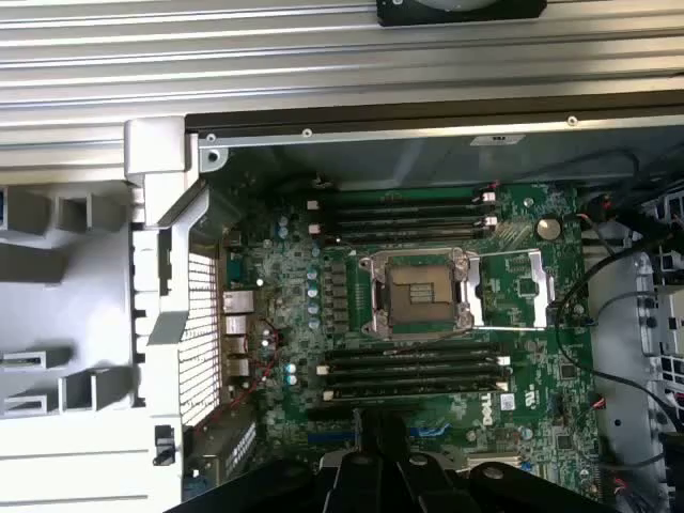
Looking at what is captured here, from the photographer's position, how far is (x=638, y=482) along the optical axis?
35.3 cm

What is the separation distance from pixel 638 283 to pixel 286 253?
0.313 metres

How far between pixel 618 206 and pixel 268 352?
33.0cm

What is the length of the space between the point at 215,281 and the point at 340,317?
10.6cm

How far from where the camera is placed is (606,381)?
0.369 meters

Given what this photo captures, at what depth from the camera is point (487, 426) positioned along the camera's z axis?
355mm

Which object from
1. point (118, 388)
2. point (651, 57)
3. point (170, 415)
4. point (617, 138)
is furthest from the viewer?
point (651, 57)

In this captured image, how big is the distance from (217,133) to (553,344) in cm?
31.6

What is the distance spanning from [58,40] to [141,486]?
0.423 meters

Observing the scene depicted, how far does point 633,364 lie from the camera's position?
1.202 feet

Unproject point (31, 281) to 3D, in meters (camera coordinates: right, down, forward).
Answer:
(-0.254, 0.017, 0.342)

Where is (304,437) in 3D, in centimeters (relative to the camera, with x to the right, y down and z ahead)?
(-3.1, 14.8, 35.2)

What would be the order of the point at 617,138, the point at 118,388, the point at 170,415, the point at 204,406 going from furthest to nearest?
the point at 118,388
the point at 204,406
the point at 617,138
the point at 170,415

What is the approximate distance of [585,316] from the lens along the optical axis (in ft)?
1.170

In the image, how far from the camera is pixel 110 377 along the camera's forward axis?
347mm

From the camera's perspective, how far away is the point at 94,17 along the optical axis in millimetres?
402

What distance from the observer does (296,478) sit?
0.096m

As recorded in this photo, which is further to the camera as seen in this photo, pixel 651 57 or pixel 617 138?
pixel 651 57

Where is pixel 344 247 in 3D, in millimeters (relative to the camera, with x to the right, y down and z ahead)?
(3, -12, 364)

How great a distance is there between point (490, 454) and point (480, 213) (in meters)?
0.203

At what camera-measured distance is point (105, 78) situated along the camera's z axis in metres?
0.397

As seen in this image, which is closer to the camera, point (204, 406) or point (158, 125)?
point (158, 125)

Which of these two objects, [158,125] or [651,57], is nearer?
[158,125]
